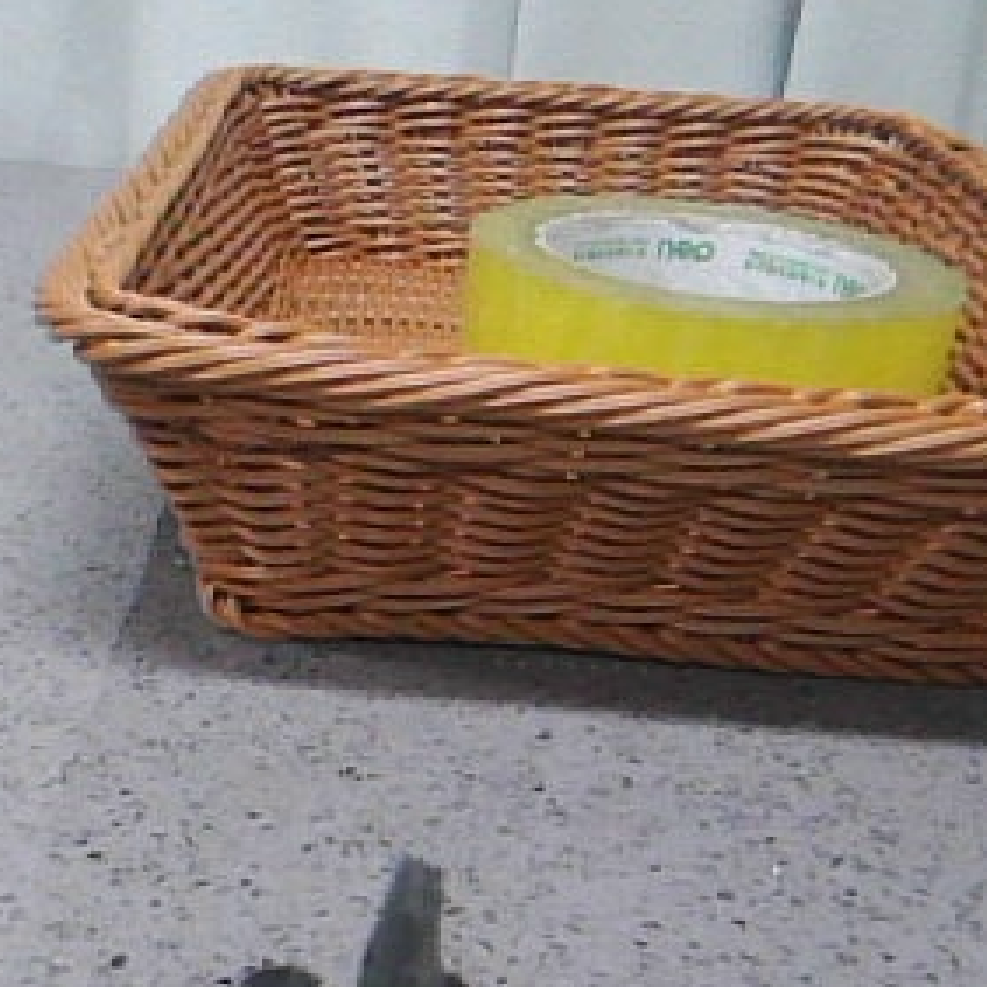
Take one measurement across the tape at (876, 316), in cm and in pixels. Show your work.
Actual size ≈ 10.3 cm
Opposite edges: (471, 266), (962, 317)
Apparent size = √((962 - 471)² + (317 - 266)²) = 494 px
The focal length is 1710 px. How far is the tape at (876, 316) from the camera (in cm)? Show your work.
Distance = focal length × actual size / apparent size = 1710 × 10.3 / 494 = 35.7 cm
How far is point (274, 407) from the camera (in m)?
0.29
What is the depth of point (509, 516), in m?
0.31
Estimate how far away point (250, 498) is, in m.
0.31
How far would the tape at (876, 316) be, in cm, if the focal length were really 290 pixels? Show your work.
Distance = focal length × actual size / apparent size = 290 × 10.3 / 494 = 6.0 cm
